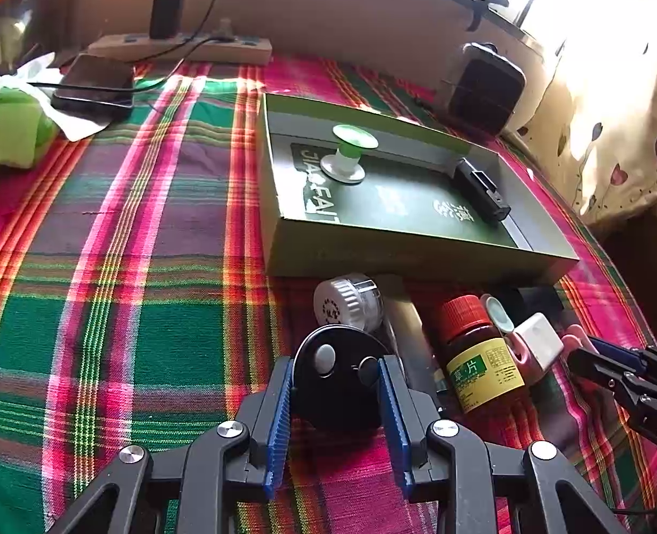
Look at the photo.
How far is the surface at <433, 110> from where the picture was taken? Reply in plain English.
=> The depth is 17 in.
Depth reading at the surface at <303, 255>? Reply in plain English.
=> 6 in or so.
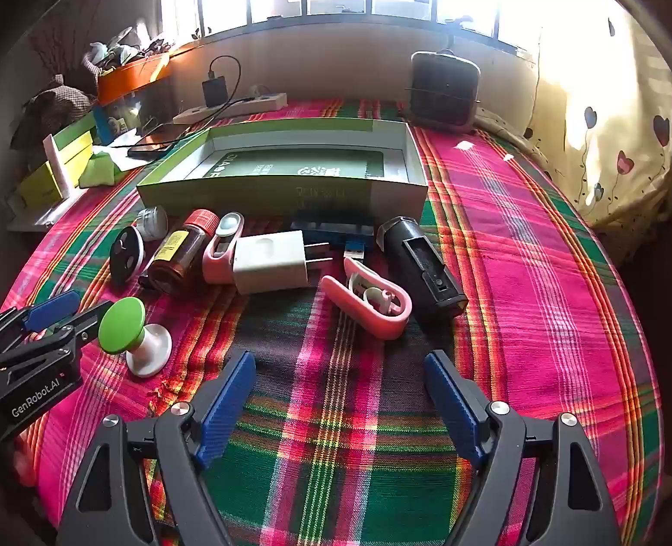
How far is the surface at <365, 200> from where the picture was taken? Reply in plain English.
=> The depth is 7 in.
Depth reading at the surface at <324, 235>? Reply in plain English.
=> 6 in or so.
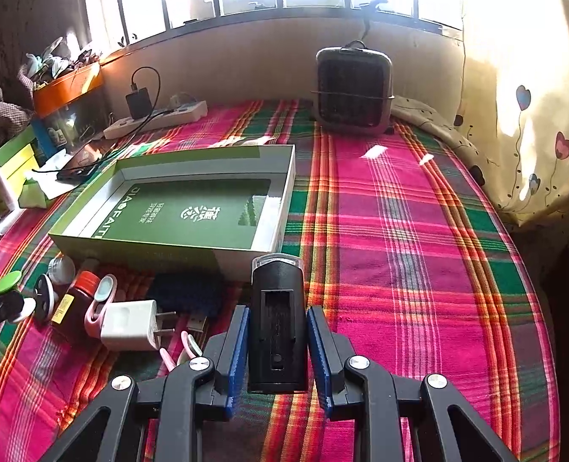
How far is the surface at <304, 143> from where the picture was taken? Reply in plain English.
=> The depth is 14 in.
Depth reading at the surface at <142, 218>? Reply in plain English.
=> 10 in or so.
